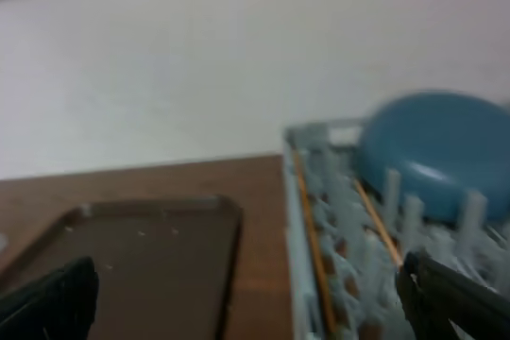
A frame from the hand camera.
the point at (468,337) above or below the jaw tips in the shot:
below
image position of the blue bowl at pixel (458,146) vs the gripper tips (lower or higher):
higher
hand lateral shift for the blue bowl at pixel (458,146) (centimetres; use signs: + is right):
23
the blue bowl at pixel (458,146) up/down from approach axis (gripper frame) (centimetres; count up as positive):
-4
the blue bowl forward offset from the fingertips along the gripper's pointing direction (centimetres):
24
